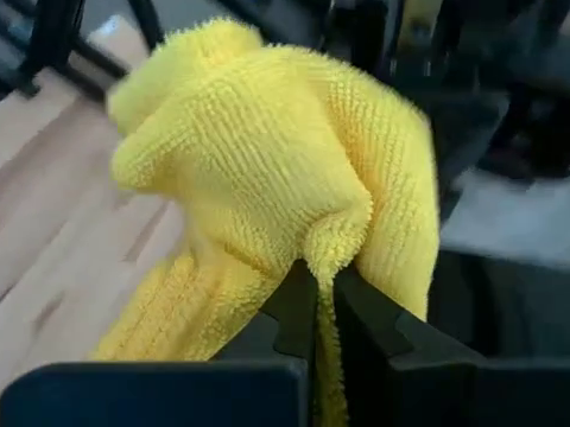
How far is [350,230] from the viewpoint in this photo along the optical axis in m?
0.098

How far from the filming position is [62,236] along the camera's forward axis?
0.415 meters

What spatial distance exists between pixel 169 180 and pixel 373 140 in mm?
58

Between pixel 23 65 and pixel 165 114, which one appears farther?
pixel 23 65

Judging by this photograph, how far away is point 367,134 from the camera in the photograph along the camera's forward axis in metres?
0.101

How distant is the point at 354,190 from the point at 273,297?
36 mm

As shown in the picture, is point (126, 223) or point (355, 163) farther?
point (126, 223)

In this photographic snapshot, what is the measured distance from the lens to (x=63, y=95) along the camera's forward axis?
0.484 meters

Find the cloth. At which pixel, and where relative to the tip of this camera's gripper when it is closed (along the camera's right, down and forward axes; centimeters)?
[324,242], offset (0.0, -1.2, -1.1)

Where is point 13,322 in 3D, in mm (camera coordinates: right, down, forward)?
(-254, 102, 357)

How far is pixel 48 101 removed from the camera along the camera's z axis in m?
0.468

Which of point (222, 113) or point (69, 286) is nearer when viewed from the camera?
point (222, 113)

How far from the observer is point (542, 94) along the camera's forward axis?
15.2 centimetres

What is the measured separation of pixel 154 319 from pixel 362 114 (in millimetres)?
81

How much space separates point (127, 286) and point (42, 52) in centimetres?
31.3

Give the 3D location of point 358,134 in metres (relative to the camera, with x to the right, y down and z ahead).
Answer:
(0.019, -0.021, 0.101)

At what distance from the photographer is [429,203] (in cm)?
9.9

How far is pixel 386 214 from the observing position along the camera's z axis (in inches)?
3.88
